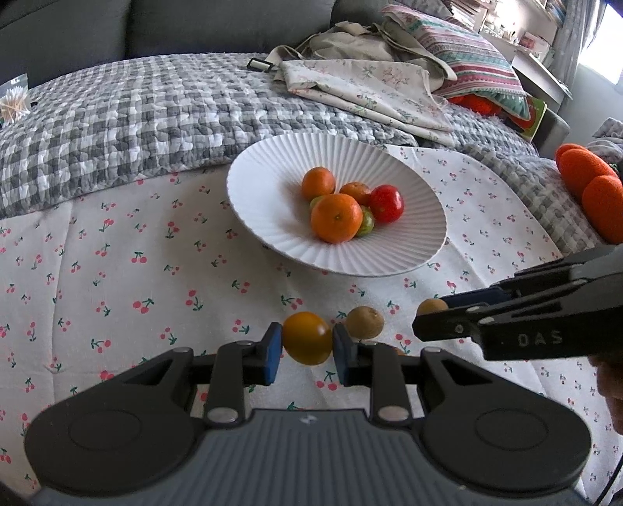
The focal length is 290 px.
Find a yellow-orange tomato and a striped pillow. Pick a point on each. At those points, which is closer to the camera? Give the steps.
Yellow-orange tomato: at (307, 338), depth ≈ 14.2 cm
Striped pillow: at (467, 58), depth ≈ 48.5 cm
Compare the depths: 14.2 < 48.5
Closer to the camera: yellow-orange tomato
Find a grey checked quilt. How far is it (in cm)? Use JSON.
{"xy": [129, 116], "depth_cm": 26.4}
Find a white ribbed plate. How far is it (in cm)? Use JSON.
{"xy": [272, 171], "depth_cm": 28.6}
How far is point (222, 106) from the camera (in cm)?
31.5
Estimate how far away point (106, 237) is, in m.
0.227
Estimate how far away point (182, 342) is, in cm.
18.4
